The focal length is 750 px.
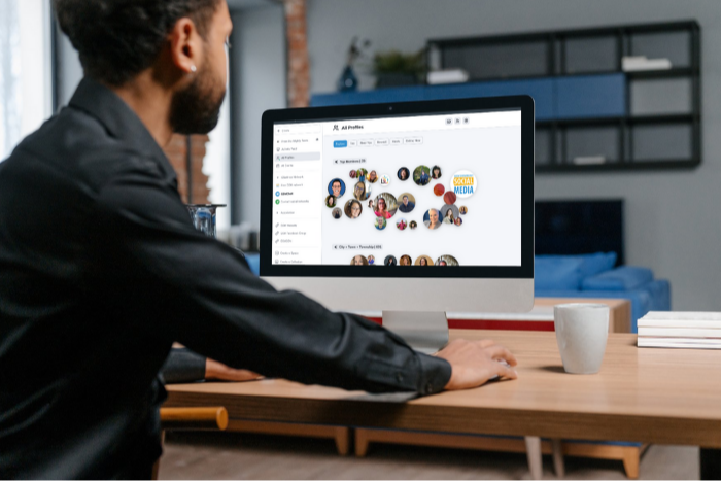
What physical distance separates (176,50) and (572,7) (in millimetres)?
5914

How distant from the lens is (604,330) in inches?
39.7

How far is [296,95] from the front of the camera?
6.76 metres

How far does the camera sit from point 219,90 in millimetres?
884

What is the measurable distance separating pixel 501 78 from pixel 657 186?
1.51m

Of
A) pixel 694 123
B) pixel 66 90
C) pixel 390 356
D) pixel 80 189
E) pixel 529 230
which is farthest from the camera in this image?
pixel 694 123

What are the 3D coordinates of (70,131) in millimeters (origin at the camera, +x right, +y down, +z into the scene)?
(-288, -109, 741)

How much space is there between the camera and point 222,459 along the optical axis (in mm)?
2824

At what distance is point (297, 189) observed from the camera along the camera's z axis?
4.16 ft

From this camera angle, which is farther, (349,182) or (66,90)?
(66,90)

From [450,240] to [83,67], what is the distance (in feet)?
2.01

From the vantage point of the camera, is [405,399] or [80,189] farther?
[405,399]

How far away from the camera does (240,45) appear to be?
270 inches

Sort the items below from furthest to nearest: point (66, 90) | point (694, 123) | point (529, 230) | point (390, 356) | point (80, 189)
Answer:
point (694, 123) > point (66, 90) > point (529, 230) > point (390, 356) > point (80, 189)

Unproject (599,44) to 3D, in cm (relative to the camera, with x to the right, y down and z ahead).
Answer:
(194, -159, 604)

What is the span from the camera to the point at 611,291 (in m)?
3.06

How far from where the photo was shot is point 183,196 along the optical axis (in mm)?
5645

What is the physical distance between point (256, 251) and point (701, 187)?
3.53 m

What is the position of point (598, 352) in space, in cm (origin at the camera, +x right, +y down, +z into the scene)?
(32, 15, 100)

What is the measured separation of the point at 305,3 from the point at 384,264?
19.9 feet

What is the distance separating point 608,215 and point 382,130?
199 inches

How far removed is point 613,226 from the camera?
590 cm
